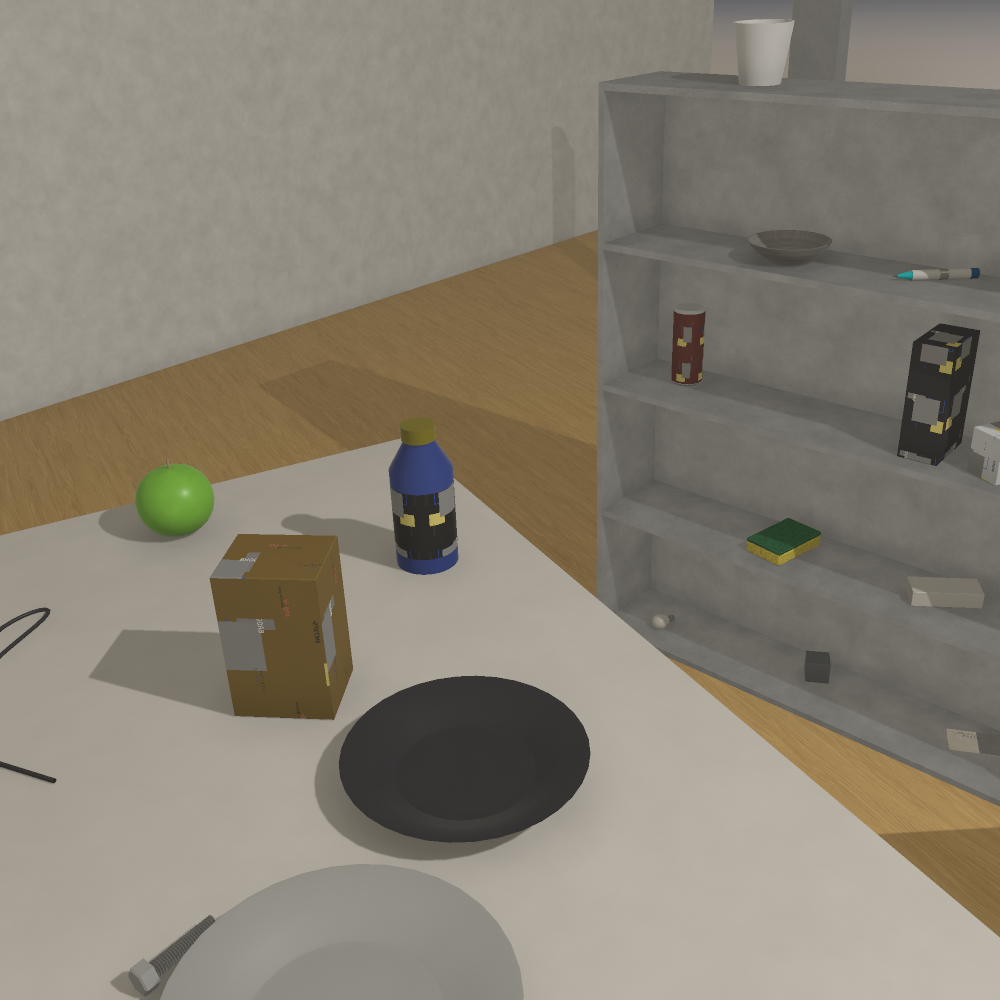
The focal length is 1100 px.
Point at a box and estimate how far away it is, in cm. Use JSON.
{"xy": [283, 625], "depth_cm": 76.1}
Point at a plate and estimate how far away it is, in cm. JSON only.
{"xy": [464, 759], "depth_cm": 74.6}
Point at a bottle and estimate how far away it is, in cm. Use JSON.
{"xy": [423, 501], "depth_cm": 93.9}
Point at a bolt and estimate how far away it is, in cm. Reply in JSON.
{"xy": [164, 961], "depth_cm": 59.7}
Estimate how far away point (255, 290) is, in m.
3.75
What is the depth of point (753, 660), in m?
2.02
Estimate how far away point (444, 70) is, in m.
4.09
